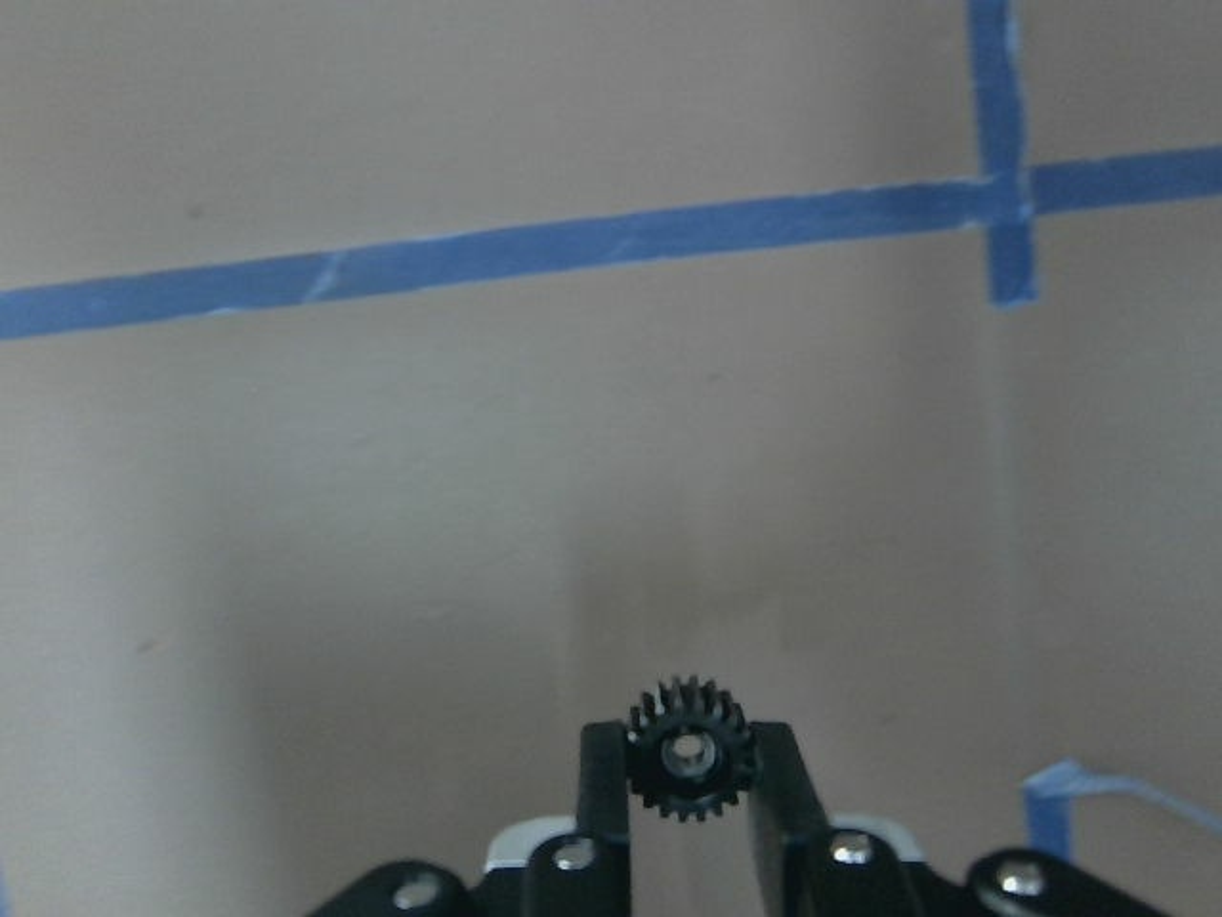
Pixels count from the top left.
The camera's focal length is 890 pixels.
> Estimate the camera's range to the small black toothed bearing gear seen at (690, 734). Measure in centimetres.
14.8 centimetres
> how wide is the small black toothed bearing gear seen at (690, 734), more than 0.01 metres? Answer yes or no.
yes
